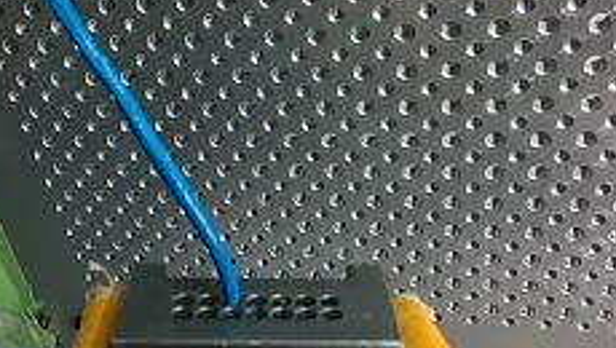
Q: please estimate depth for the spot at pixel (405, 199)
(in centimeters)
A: Approx. 43.1cm
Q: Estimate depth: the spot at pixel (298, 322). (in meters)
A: Approx. 0.117m
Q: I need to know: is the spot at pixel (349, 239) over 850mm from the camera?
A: No
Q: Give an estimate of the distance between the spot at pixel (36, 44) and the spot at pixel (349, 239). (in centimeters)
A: Approx. 19.8cm
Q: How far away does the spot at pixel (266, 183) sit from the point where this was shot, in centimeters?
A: Approx. 43.9cm
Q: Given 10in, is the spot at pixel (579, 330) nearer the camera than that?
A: No
